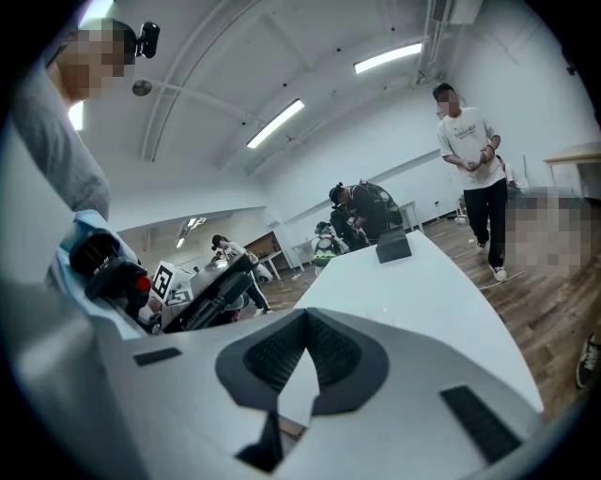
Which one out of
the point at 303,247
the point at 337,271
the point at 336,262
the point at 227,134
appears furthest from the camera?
the point at 303,247

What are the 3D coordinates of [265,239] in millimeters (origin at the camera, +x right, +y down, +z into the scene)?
(-1148, 22, 4132)

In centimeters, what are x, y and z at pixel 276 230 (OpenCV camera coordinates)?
(-76.3, -24.1, 390.8)

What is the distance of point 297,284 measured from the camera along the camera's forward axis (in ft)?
9.52

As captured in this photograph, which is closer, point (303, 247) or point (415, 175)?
point (415, 175)

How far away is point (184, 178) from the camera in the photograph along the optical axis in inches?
86.06

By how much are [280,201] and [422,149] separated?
3517mm

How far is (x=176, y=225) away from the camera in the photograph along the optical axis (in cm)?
348.2

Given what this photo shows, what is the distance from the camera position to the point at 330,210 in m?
3.27

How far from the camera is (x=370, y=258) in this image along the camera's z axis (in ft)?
2.22

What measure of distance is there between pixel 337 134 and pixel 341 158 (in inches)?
23.07

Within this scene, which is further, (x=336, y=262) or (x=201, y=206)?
(x=201, y=206)

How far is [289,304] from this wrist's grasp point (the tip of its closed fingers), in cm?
233.4

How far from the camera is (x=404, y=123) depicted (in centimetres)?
209.8

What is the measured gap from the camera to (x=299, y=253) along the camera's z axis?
3.80 metres

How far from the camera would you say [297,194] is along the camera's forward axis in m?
3.43

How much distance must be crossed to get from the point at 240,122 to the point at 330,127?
75.15 inches

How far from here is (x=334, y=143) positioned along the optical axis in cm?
278.4

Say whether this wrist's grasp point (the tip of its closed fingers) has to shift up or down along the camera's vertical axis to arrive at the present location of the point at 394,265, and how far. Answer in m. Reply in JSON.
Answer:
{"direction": "down", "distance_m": 0.051}

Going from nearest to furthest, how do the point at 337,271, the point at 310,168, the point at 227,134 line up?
the point at 337,271 < the point at 227,134 < the point at 310,168

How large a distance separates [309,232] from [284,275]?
147.8cm

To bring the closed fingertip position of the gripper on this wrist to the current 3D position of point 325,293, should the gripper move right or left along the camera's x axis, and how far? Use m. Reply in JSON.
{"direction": "right", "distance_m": 0.094}

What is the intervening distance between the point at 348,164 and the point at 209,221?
189.00 inches

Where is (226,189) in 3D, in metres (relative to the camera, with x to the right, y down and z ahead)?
(-1.765, -1.123, 2.927)

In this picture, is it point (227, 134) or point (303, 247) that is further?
point (303, 247)

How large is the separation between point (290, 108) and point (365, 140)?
1.75m

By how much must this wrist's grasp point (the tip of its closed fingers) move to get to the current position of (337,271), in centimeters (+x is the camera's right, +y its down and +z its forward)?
(18.2, 11.8, 61.5)
